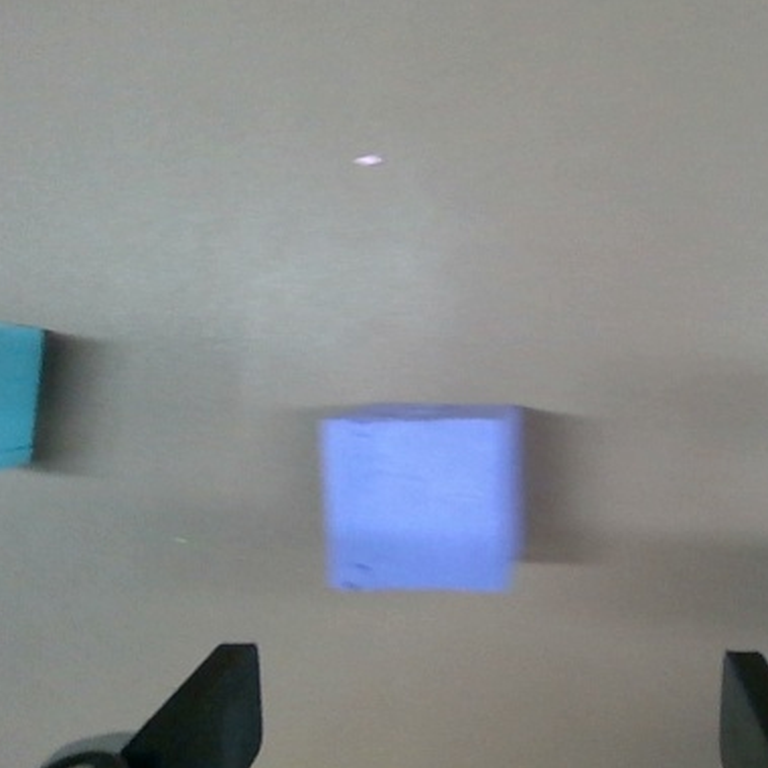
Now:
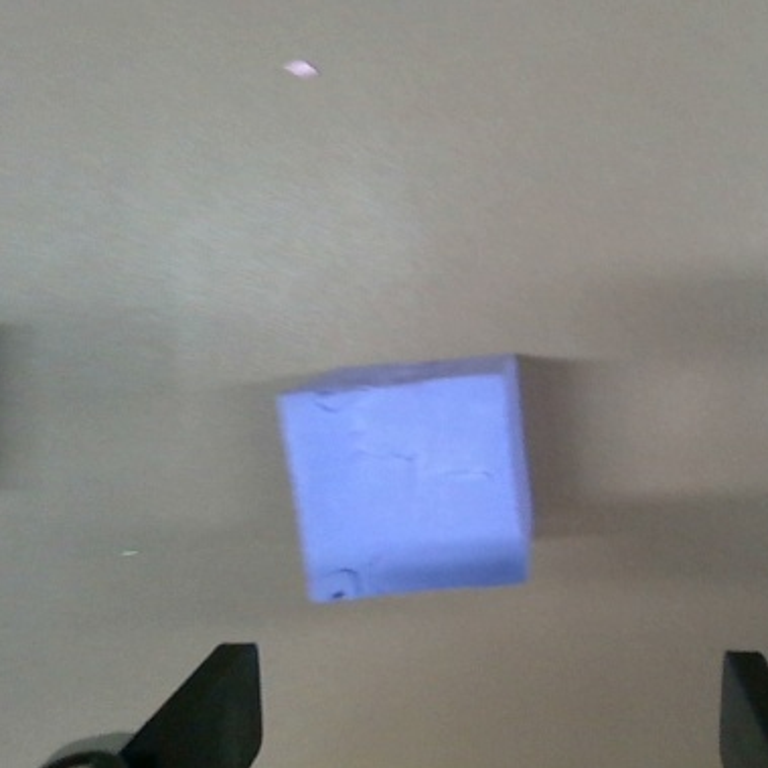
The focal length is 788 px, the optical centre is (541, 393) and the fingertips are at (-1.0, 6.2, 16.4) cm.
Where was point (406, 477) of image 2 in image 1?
[419, 495]
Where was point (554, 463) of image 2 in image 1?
[544, 499]
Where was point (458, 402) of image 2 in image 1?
[466, 439]
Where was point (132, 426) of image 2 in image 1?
[197, 434]
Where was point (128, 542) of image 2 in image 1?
[181, 530]
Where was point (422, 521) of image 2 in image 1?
[428, 532]
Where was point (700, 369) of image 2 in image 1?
[677, 434]
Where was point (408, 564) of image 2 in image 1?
[412, 565]
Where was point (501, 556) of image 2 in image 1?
[488, 568]
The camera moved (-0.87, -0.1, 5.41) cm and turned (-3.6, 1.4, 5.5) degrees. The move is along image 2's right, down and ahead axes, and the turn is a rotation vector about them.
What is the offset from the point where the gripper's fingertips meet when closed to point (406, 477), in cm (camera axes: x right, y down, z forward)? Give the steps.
In image 1: (419, 495)
Lens distortion: small
With the camera's turn undone = (419, 495) rotated by (3.6, -1.4, -5.5) degrees = (408, 457)
Shift in y = 457 − 477 = -20 px
Pixels from centre = 457 − 393 = 64 px
Depth = (focal length × move down − pixels from centre × move ahead) ÷ shift = (788 × (-0.1) − 64 × 5.41) ÷ (-20) = (-78.8 − 346.24) ÷ (-20) = -425.04 ÷ (-20) = 21.3 cm
Right of the camera = (x − centre x) × depth ÷ focal length = (406 − 541) × 21.3 ÷ 788 = -3.6 cm
Down from the camera = (y − centre y) × depth ÷ focal length = (477 − 393) × 21.3 ÷ 788 = 2.3 cm
From the fingertips = (right, down, depth) − fingertips = (-3.6, 2.3, 21.3) − (-1.0, 6.2, 16.4) = (-2.6, -3.9, 4.9) cm
Would the fingertips close on that exact spot? no
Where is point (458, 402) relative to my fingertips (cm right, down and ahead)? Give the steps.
In image 1: (466, 439)
Lens distortion: small
With the camera's turn undone = (466, 439) rotated by (3.6, -1.4, -5.5) degrees = (449, 397)
Shift in x = 449 − 458 = -9 px, too small to triangulate
Depth ≈ 21.2 cm
Right of the camera = (x − centre x) × depth ÷ focal length = (458 − 541) × 21.2 ÷ 788 = -2.2 cm
Down from the camera = (y − centre y) × depth ÷ focal length = (402 − 393) × 21.2 ÷ 788 = 0.2 cm
From the fingertips = (right, down, depth) − fingertips = (-2.2, 0.2, 21.2) − (-1.0, 6.2, 16.4) = (-1.2, -6.0, 4.8) cm
Would the fingertips close on that exact spot? no
